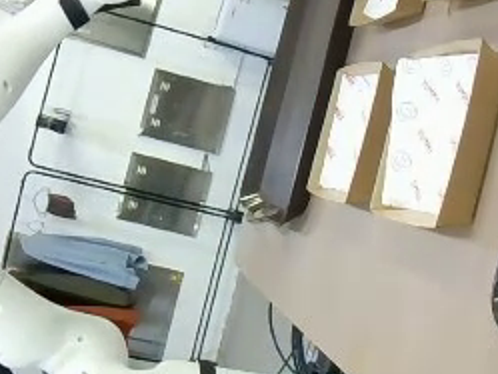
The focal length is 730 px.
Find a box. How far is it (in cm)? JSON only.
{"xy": [447, 93], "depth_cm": 55.3}
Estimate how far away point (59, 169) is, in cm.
399.3
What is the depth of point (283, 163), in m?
1.020
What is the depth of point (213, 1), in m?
4.158
